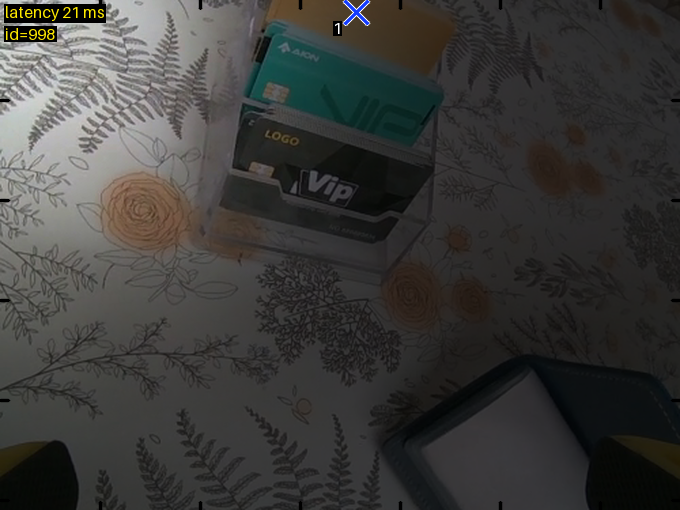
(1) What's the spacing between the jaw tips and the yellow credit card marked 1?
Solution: Roughly 8.6 inches.
